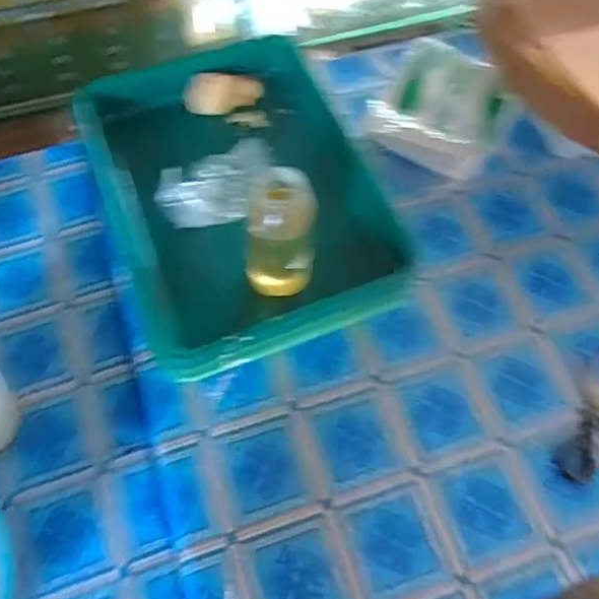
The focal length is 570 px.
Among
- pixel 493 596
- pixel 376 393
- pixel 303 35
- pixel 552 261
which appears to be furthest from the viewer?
pixel 303 35

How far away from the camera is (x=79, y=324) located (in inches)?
25.99

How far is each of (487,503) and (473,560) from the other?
0.176 ft

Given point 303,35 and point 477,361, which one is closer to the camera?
point 477,361

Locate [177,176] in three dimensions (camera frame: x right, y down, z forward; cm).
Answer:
(-12.3, -12.4, 56.7)

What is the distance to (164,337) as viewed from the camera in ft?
1.87

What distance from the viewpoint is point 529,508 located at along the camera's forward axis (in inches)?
21.92

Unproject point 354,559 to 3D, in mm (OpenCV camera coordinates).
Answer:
(51, 238, 537)

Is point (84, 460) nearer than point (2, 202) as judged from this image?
Yes

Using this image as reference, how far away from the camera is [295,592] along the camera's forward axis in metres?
0.53

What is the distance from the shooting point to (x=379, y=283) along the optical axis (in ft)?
2.02

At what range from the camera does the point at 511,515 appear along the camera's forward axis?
555 millimetres

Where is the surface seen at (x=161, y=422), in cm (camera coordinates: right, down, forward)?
(-14.0, 12.5, 58.9)

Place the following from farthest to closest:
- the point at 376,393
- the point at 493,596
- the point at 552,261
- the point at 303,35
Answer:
the point at 303,35, the point at 552,261, the point at 376,393, the point at 493,596

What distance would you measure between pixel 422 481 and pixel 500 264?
26.9cm

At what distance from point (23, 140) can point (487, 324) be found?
130.3 cm

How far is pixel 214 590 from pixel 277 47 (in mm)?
583

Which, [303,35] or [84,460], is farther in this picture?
[303,35]

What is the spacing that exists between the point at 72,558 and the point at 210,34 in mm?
1287

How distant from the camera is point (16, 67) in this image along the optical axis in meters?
1.36

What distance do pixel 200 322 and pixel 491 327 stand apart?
322 mm

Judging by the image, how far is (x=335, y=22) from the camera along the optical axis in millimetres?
1446

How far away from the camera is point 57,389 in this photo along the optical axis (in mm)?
624
